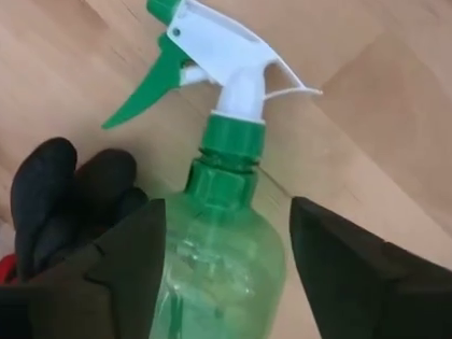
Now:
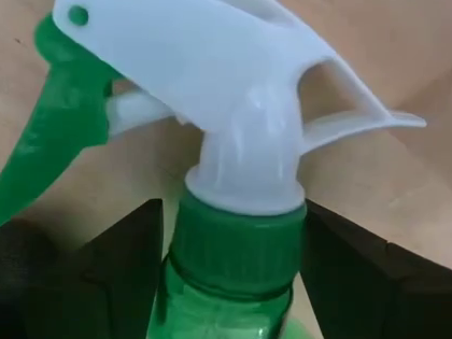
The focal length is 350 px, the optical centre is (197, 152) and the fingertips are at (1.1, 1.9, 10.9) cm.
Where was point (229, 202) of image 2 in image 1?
[229, 115]
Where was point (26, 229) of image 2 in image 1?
[122, 152]
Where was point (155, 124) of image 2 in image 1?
[200, 86]
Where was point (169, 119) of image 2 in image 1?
[206, 82]
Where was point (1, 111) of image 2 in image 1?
[119, 83]
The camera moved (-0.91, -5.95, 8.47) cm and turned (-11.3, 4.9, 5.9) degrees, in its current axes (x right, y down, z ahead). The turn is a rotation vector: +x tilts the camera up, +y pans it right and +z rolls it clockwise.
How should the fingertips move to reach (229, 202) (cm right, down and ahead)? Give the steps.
Match in image 1: (229, 115)
Lens distortion: small
Without the rotation = (229, 115) rotated by (11.3, -4.9, -5.9) degrees = (192, 41)
Shift in y = 41 − 202 = -161 px
Pixels from centre = 41 − 152 = -111 px
Depth = (focal length × move down − pixels from centre × move ahead) ÷ shift = (350 × (-5.95) − (-111) × 8.47) ÷ (-161) = (-2082.5 − (-940.17)) ÷ (-161) = -1142.33 ÷ (-161) = 7.1 cm
Right of the camera = (x − centre x) × depth ÷ focal length = (229 − 197) × 7.1 ÷ 350 = 0.6 cm
Down from the camera = (y − centre y) × depth ÷ focal length = (202 − 152) × 7.1 ÷ 350 = 1.0 cm
Offset = (right, down, depth) − fingertips = (0.6, 1.0, 7.1) − (1.1, 1.9, 10.9) = (-0.5, -0.9, -3.8) cm
Would closing now pinch that exact spot? no
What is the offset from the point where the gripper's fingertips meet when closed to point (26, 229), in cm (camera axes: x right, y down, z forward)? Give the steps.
Match in image 1: (122, 152)
Lens distortion: small
Without the rotation = (122, 152) rotated by (11.3, -4.9, -5.9) degrees = (85, 91)
Shift in y = 91 − 229 = -138 px
Pixels from centre = 91 − 152 = -61 px
Depth = (focal length × move down − pixels from centre × move ahead) ÷ shift = (350 × (-5.95) − (-61) × 8.47) ÷ (-138) = (-2082.5 − (-516.67)) ÷ (-138) = -1565.83 ÷ (-138) = 11.3 cm
Right of the camera = (x − centre x) × depth ÷ focal length = (26 − 197) × 11.3 ÷ 350 = -5.5 cm
Down from the camera = (y − centre y) × depth ÷ focal length = (229 − 152) × 11.3 ÷ 350 = 2.5 cm
Offset = (right, down, depth) − fingertips = (-5.5, 2.5, 11.3) − (1.1, 1.9, 10.9) = (-6.6, 0.6, 0.4) cm
Would closing now pinch that exact spot? no
